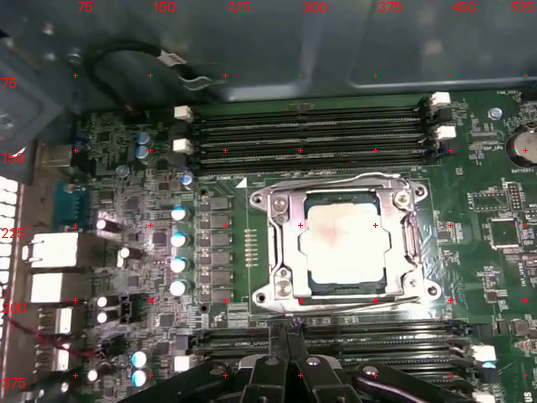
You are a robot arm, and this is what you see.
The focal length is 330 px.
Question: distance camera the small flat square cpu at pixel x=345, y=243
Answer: It's roughly 18.3 cm from the lens.

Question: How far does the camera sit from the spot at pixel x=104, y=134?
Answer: Close to 21.0 cm.

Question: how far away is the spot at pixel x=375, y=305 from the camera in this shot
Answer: About 18.2 cm.

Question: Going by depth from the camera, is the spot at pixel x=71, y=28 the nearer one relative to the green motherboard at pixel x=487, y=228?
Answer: Yes

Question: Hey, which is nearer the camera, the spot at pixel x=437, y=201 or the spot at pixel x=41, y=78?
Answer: The spot at pixel x=41, y=78 is closest.

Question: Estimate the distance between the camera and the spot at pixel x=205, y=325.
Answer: Roughly 18.5 cm.

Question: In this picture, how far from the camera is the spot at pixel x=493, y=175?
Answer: Its depth is about 19.6 cm.

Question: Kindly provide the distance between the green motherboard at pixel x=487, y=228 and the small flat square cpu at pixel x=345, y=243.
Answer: The distance is about 8.4 cm.

